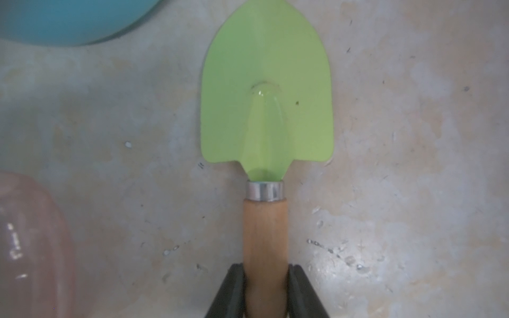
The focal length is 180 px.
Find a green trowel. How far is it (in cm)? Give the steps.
Position in the image: (267, 94)
Edges: (205, 158), (328, 158)
Apparent size = 328 - 205 = 123 px
Actual size ≈ 6.3 cm
Distance from the camera = focal length · actual size / apparent size = 180 · 6.3 / 123 = 9.2 cm
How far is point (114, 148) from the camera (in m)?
0.097
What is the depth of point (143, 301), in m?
0.096
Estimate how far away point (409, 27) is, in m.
0.099
